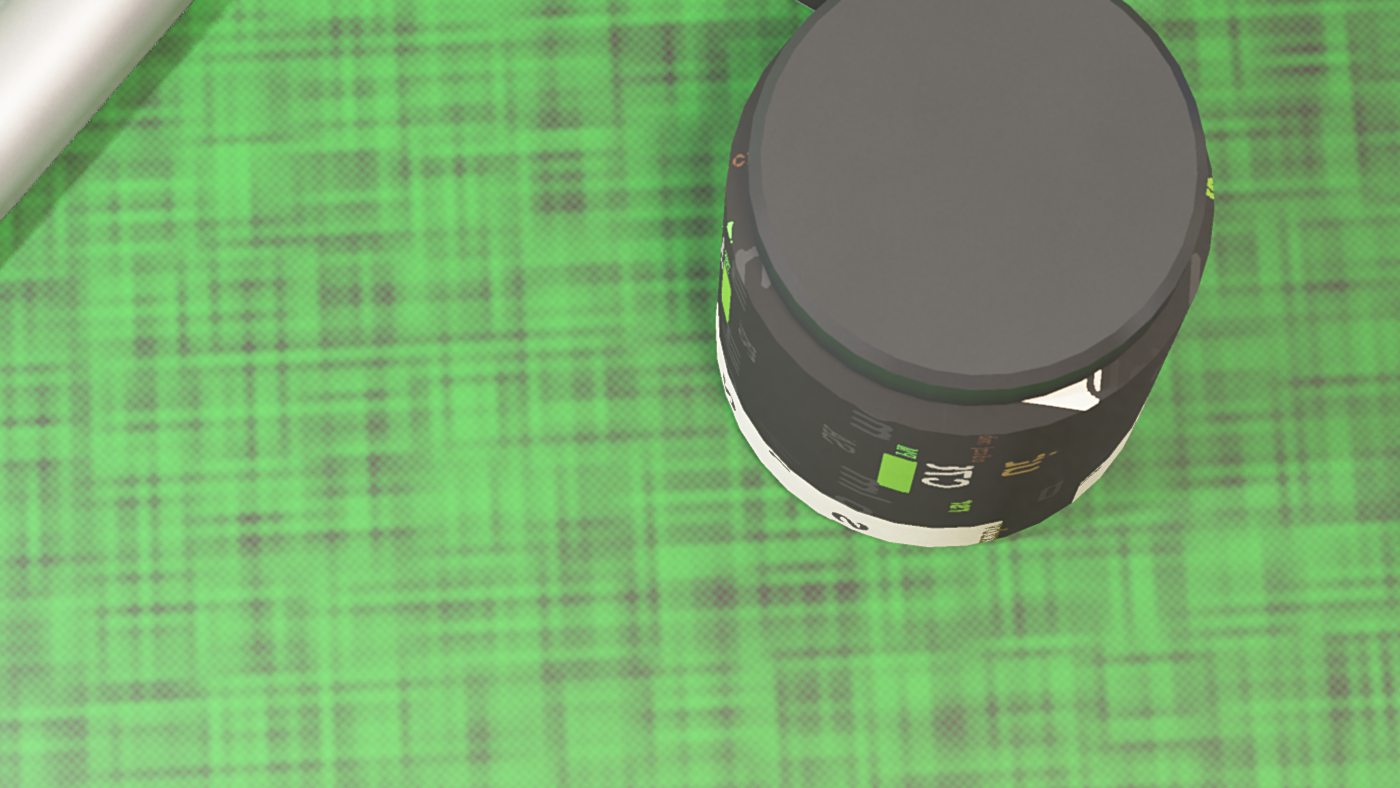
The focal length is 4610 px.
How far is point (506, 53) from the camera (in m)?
0.868
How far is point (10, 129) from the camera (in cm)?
83.8
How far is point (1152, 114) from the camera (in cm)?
74.6
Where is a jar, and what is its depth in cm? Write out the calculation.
Pixel: (957, 257)
Opposite edges: (719, 273), (1202, 273)
Span in pixels = 1202 - 719 = 483 px
Physical span: about 8.2 cm
Distance = focal length * physical span / span in pixels = 4610 * 8.2 / 483 = 78.3 cm
